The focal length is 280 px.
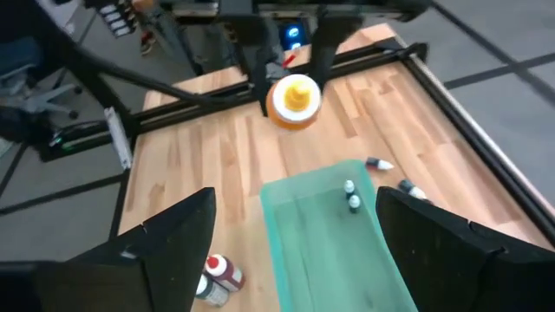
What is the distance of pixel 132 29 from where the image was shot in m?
1.629

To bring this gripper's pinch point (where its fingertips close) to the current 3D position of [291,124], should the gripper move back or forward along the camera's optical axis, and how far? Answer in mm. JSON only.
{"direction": "forward", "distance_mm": 58}

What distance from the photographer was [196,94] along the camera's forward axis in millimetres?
713

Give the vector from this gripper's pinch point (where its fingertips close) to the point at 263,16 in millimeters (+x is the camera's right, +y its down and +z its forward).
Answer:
(-20, -117, 93)

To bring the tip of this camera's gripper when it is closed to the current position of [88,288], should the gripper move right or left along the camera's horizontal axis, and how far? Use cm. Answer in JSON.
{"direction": "left", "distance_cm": 3.8}

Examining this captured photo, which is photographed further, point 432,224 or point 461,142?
point 461,142

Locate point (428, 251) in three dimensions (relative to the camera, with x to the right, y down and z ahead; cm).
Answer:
(4.3, 2.7, 7.9)

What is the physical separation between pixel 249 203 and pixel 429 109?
0.434 metres

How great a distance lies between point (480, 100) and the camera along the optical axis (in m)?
1.638

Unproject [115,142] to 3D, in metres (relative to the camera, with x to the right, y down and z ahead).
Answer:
(-0.399, -0.029, 0.701)

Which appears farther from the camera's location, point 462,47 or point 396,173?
point 462,47

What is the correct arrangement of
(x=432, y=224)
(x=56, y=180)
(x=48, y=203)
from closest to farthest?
(x=432, y=224) < (x=48, y=203) < (x=56, y=180)

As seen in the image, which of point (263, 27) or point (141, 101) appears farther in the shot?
point (141, 101)

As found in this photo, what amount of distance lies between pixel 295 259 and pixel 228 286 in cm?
11.7

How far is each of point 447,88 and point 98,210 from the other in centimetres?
192.6

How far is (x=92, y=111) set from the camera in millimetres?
2359

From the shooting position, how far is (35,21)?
0.511m

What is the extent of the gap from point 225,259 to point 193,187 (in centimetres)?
24.0

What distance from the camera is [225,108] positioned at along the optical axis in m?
0.750

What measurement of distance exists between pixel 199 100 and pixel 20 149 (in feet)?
8.165

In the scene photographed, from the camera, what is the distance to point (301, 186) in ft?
1.753

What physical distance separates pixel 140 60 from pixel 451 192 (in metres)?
2.882

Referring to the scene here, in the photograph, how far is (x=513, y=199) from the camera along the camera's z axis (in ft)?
1.502

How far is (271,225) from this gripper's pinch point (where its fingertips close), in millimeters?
428

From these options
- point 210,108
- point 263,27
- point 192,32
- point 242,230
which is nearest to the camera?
point 263,27

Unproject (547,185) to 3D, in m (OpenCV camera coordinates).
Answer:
(1.241, 0.141, 1.279)

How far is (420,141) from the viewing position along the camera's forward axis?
565mm
